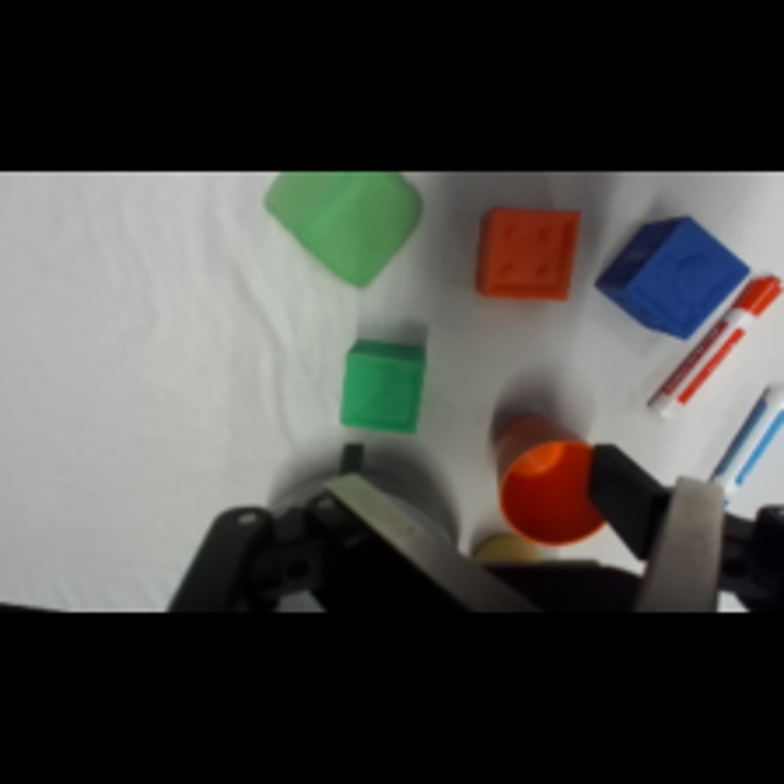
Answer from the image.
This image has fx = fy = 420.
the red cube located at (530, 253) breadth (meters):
0.058
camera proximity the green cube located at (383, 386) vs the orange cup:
green cube
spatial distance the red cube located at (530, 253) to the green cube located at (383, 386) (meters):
0.132
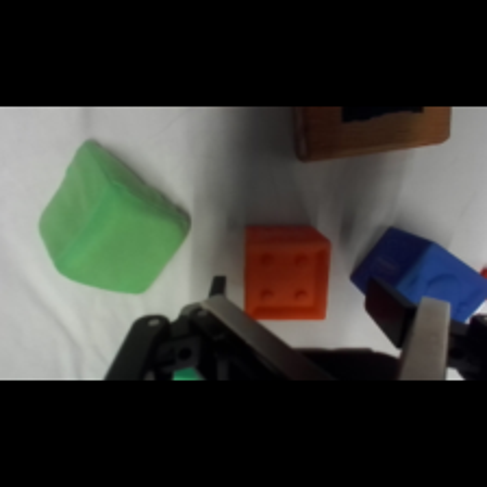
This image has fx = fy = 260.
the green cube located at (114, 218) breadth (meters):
0.093
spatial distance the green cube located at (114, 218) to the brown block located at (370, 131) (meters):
0.170
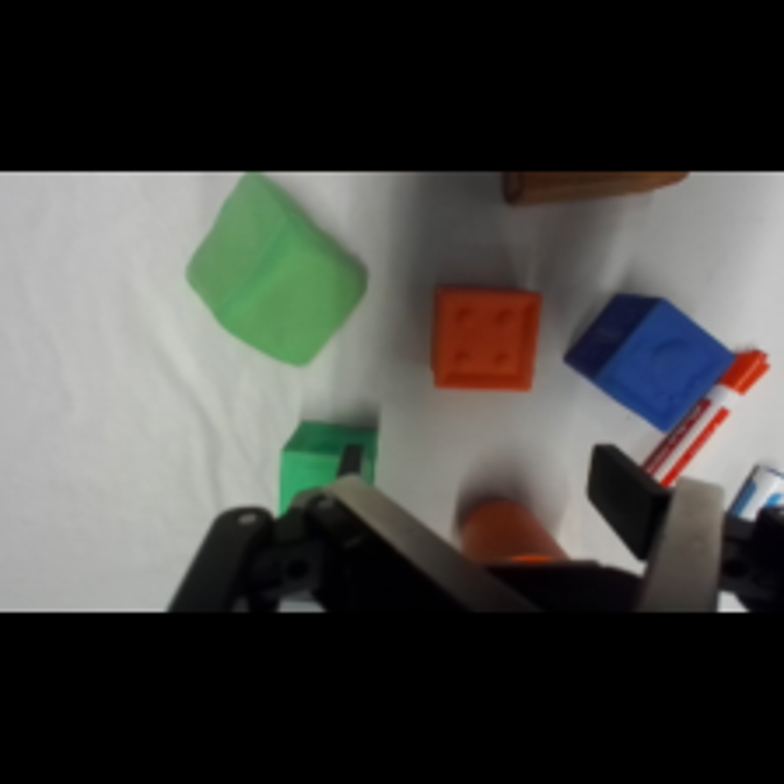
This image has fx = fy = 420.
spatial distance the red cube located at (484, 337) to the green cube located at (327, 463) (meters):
0.120
